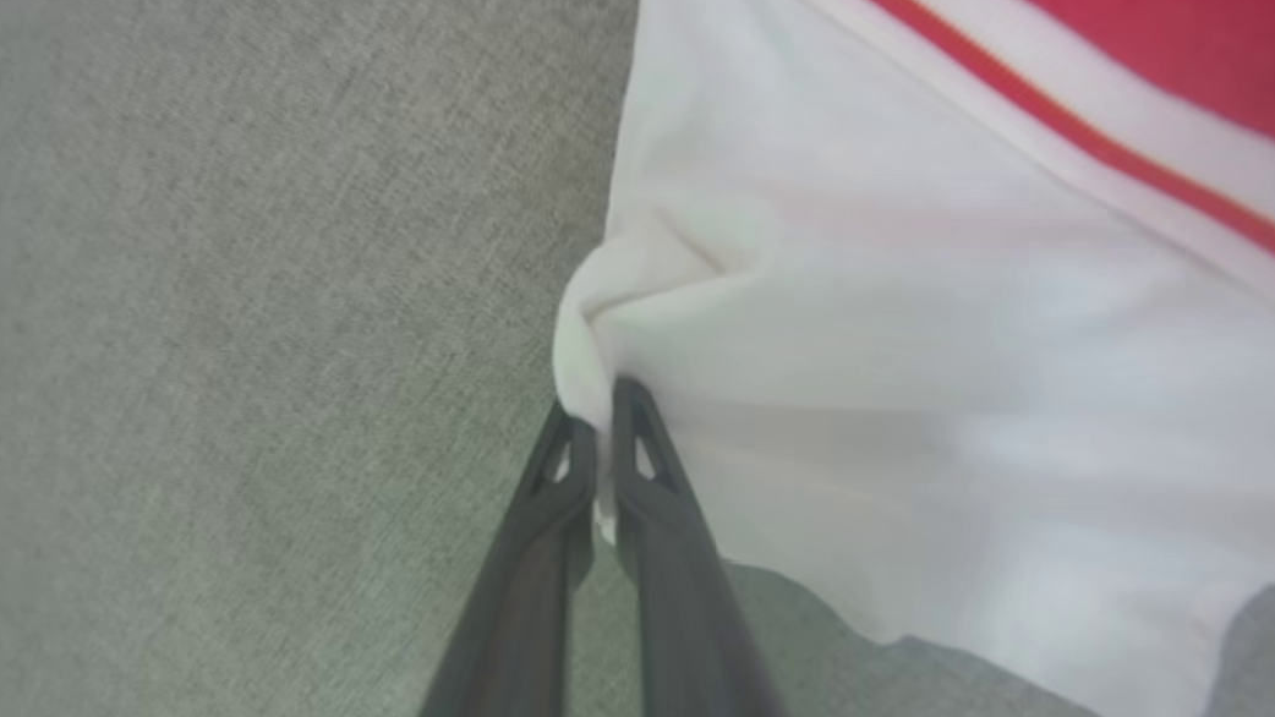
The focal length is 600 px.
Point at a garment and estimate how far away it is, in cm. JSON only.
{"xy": [1005, 310], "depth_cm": 8.9}
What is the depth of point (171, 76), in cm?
12.2
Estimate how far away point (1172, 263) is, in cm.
8.5
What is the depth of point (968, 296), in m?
0.090
